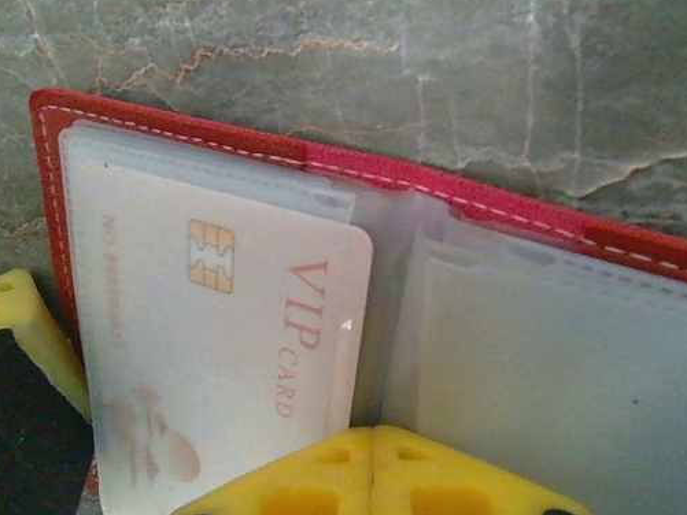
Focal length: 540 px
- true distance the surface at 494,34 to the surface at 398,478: 2.4 in
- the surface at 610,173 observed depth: 2.6 in
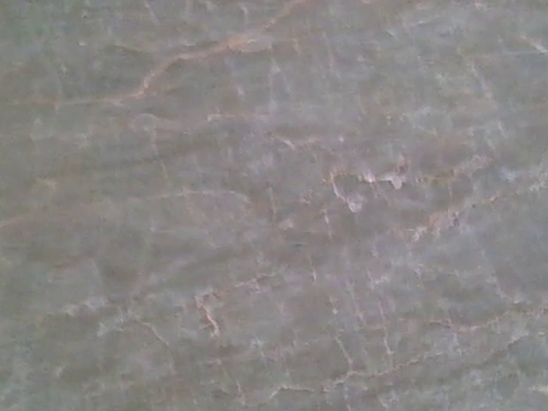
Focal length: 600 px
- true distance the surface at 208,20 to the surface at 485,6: 7.0 in
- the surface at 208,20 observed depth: 15.6 in
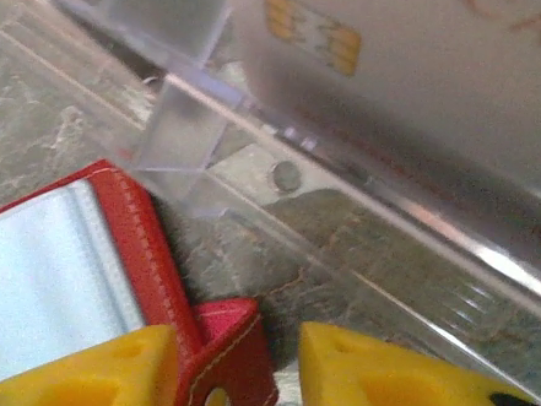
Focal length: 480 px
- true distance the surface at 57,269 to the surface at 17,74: 2.1 in
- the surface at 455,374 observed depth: 2.9 in
